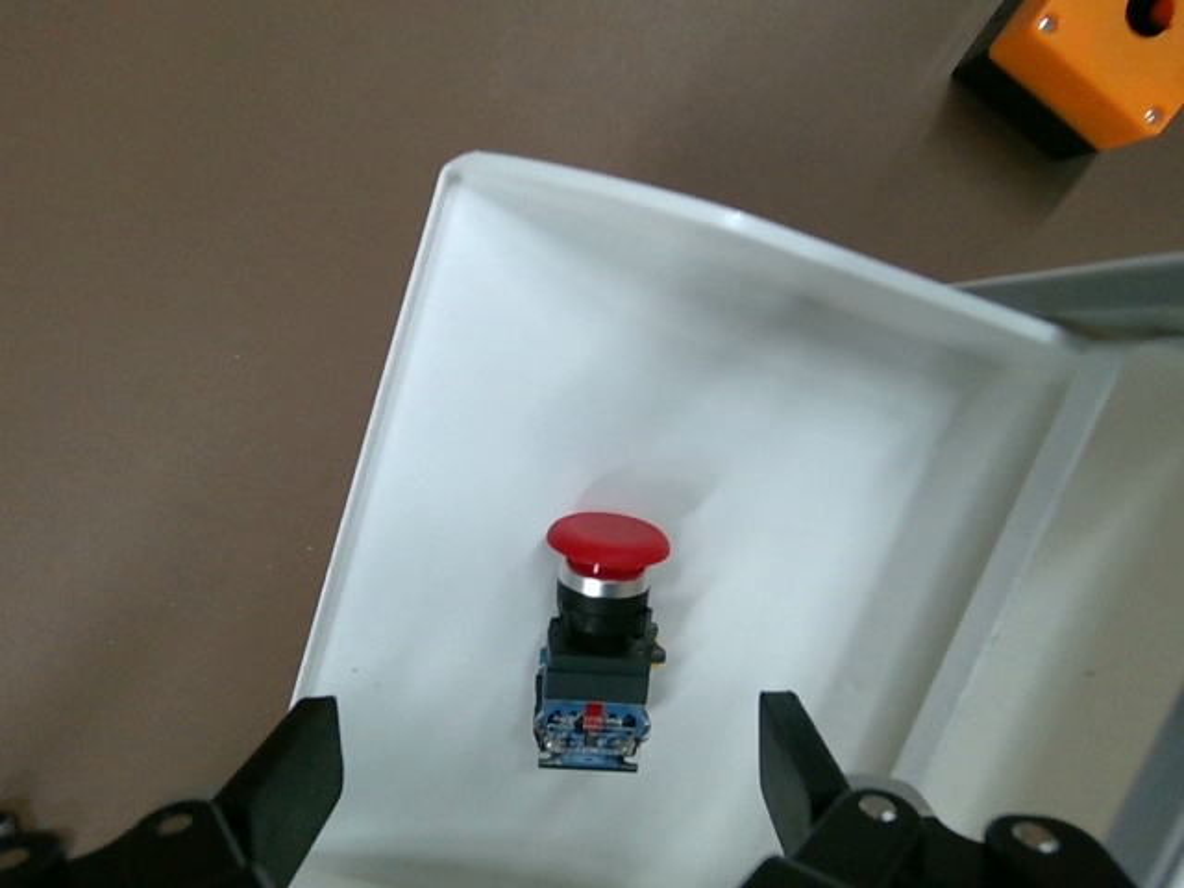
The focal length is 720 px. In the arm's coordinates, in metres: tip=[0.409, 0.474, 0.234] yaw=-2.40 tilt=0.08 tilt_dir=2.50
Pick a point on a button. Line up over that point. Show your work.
Button: pixel (602, 639)
Going straight down, the gripper lands at: (556, 602)
Gap right in the picture ≈ 0.014 m
Gap up in the picture ≈ -0.010 m
Picture right, in the arm's axes = (cos(yaw), sin(yaw)) = (cos(-2.40), sin(-2.40)) = (-0.737, -0.675)
Picture up, in the arm's axes = (-sin(yaw), cos(yaw)) = (0.675, -0.737)
Move = gap right · picture right + gap up · picture up = 0.014 · (-0.737, -0.675) + (-0.010) · (0.675, -0.737) = (-0.017, -0.002) m
New position = tip + move = (0.409, 0.474) + (-0.017, -0.002) = (0.392, 0.472) m
Length of the move = √((-0.017)² + (-0.002)²) = 0.017 m
Lined up before the move (within 0.02 m)? 0.017 < 0.02, so yes
